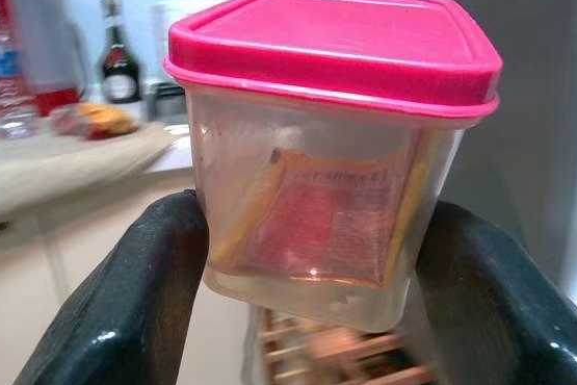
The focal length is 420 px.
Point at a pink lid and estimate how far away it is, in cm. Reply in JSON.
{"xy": [403, 53], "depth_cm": 7.1}
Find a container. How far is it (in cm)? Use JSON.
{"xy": [335, 98], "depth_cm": 7.0}
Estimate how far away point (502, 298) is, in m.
0.064
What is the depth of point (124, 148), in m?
0.580
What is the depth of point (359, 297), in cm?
10.5
